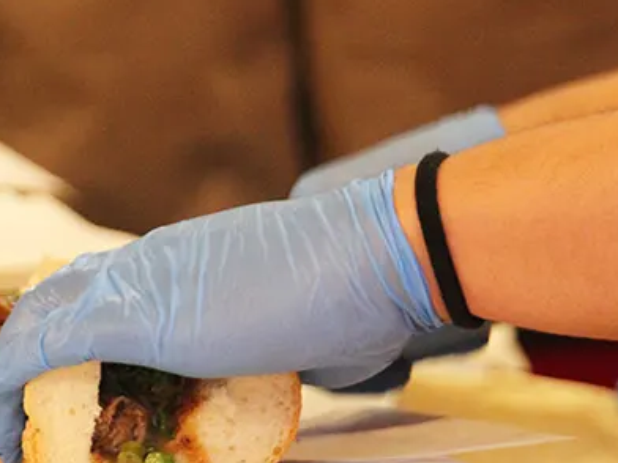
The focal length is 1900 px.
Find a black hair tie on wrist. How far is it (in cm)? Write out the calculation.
Location: (440, 241)
Opposite edges: (421, 159), (462, 328)
Span in pixels = √((462 - 421)² + (328 - 159)²) = 174 px
Real span ≈ 5.9 cm
Depth = focal length × real span / span in pixels = 1900 × 5.9 / 174 = 64.4 cm
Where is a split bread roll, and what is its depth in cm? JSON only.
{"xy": [71, 414], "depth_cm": 62.6}
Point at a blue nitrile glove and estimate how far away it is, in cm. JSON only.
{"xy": [226, 301], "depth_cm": 65.0}
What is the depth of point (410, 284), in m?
0.663
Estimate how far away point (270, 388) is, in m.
0.655
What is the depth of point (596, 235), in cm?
60.6
